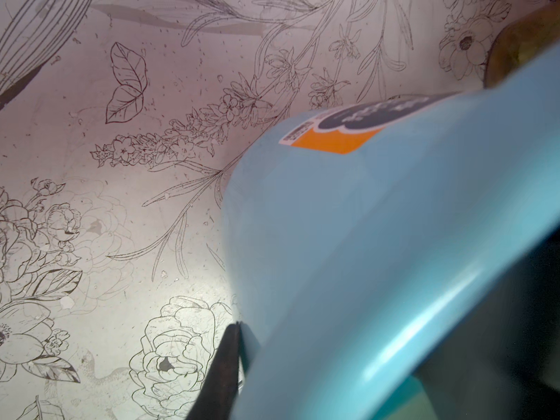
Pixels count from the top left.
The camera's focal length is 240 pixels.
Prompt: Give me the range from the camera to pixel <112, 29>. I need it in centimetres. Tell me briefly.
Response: In camera coordinates, pixel <112, 29> has a depth of 18.8 cm.

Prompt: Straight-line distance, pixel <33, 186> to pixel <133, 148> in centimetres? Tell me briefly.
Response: Pixel <33, 186> and pixel <133, 148> are 8.7 cm apart.

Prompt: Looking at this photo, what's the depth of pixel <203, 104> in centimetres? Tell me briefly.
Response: The camera is separated from pixel <203, 104> by 22.3 cm.

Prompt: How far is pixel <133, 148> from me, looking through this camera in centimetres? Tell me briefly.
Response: The distance from the camera to pixel <133, 148> is 20.5 cm.

